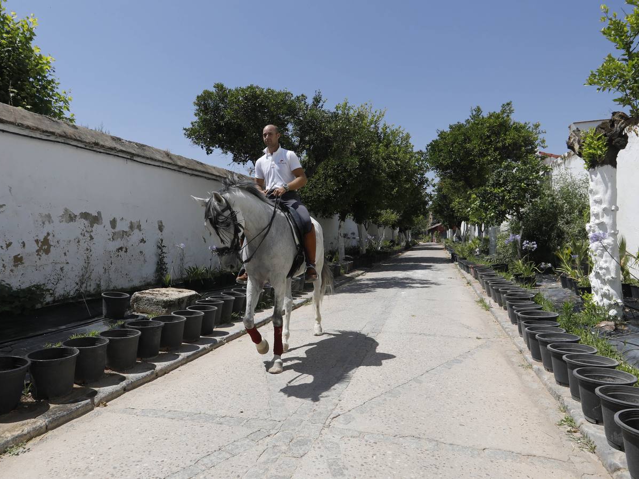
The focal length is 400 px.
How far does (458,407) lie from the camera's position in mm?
3780

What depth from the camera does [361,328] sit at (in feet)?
23.4

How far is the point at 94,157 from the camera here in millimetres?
8179

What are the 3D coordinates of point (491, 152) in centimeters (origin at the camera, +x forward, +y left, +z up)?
(1758, -752, 381)

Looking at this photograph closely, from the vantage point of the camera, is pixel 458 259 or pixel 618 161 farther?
pixel 458 259

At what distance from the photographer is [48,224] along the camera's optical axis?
23.3ft

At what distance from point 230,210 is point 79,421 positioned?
240cm

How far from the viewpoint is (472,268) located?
631 inches

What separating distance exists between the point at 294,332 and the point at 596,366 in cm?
444

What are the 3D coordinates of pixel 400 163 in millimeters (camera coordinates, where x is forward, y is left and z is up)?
(19492, -3937, 3719)

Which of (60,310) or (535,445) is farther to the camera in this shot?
(60,310)

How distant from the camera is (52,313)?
674 centimetres

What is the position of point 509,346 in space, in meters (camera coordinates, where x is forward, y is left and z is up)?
(6.11, -2.89, -1.62)

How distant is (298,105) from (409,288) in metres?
6.80

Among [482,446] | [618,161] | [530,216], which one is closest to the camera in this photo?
[482,446]

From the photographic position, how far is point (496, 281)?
10650 millimetres

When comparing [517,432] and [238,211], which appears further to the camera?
[238,211]

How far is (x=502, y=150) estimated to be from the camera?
1780 cm

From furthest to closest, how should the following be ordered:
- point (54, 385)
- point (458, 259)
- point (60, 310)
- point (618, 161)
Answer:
point (458, 259), point (618, 161), point (60, 310), point (54, 385)

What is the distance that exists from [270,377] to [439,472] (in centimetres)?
235

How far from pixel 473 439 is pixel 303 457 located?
1358mm

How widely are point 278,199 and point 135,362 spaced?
2687 mm

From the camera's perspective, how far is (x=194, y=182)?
38.3ft
